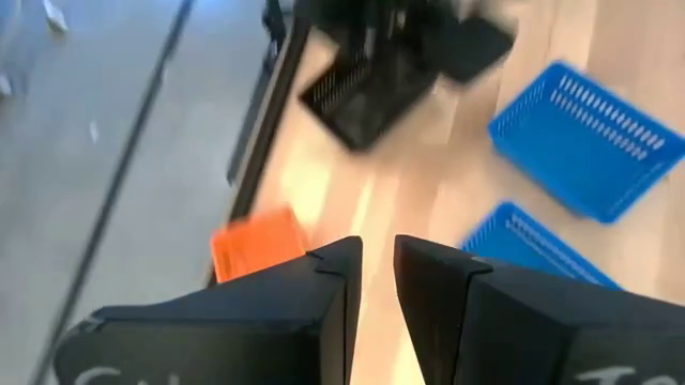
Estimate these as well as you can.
In image terms, the vertical direction the blue basket @ (589, 145) must move to reach the orange basket @ (260, 241) is down.
Relative to the orange basket @ (260, 241), the blue basket @ (589, 145) is on the right in the image.
